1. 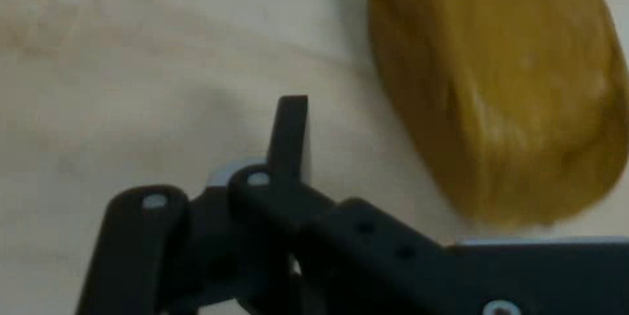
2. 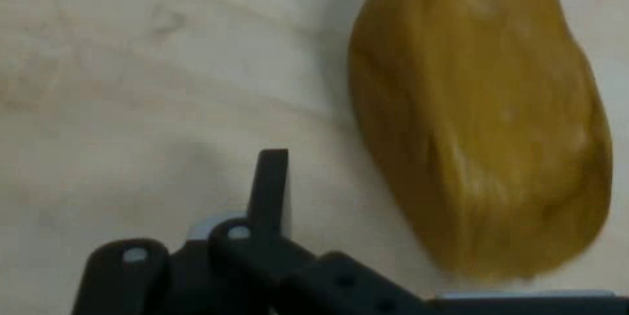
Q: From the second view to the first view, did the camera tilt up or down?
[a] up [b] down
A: b
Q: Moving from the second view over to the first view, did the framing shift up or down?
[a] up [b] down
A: b
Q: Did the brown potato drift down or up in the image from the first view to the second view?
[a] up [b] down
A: b
